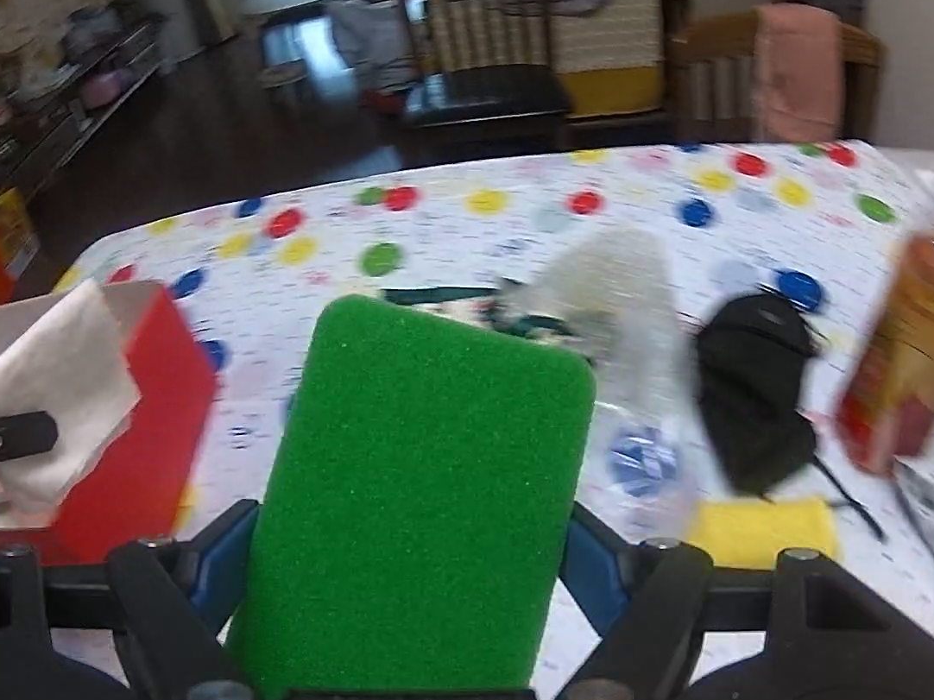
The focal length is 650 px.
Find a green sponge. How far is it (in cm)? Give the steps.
Pixel: (408, 539)
Edge pixels: (268, 487), (560, 561)
Span in pixels = √((560 - 268)² + (561 - 487)²) = 301 px
Actual span ≈ 6.4 cm
Depth = focal length × actual span / span in pixels = 650 × 6.4 / 301 = 13.8 cm
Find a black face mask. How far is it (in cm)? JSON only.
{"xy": [754, 348], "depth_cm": 38.0}
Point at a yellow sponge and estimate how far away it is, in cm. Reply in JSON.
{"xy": [744, 531], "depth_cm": 30.1}
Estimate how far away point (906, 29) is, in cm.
73.1
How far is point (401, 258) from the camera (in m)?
0.565
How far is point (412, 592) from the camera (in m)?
0.126
